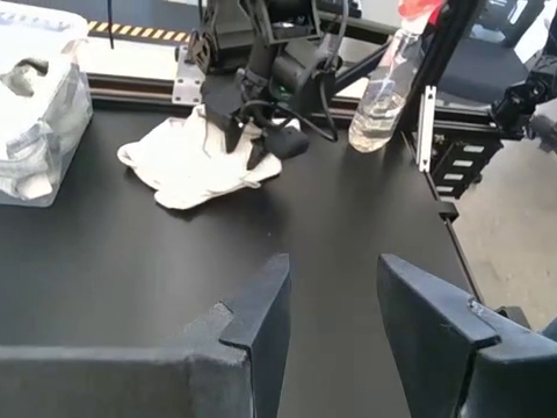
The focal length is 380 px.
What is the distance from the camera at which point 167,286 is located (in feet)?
1.529

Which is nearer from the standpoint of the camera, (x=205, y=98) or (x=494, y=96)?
(x=205, y=98)

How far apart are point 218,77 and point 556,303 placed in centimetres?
162.0

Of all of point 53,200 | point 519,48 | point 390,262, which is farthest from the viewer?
point 519,48

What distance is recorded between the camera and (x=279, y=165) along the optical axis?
23.64 inches

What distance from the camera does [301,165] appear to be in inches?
24.86

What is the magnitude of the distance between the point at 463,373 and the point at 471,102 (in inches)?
65.57

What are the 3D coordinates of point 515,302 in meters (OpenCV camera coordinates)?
(0.950, 0.374, 1.433)

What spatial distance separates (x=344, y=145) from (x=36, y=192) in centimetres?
47.5

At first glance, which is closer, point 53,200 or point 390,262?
point 390,262

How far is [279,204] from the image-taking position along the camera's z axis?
570 mm

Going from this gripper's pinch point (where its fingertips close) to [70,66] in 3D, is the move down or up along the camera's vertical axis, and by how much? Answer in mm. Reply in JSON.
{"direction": "up", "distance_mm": 194}

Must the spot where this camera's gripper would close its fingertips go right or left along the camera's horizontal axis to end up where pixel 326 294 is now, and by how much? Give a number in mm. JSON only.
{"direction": "right", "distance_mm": 47}

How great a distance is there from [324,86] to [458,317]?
439mm

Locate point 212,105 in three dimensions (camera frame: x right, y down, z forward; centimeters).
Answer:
(-8.8, -14.0, 51.6)

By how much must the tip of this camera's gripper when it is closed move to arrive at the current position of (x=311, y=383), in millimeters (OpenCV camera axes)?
(21, 176, 308)

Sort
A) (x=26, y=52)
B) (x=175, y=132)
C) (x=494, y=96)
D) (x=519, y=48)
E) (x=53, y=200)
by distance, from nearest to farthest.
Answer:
1. (x=26, y=52)
2. (x=53, y=200)
3. (x=175, y=132)
4. (x=494, y=96)
5. (x=519, y=48)

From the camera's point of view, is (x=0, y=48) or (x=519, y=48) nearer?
(x=0, y=48)

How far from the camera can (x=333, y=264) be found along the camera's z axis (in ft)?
1.702

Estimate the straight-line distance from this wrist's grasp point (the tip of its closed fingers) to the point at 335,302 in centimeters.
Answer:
39.1

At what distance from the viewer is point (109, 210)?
0.522 m

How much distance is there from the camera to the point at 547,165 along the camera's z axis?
2029 mm

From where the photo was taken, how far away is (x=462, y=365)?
6.1cm

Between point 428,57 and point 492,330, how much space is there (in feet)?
2.101

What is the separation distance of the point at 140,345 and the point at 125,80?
46.8 centimetres

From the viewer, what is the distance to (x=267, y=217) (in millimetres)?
553

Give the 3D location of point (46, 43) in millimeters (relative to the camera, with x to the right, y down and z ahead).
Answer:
(-275, -197, 464)
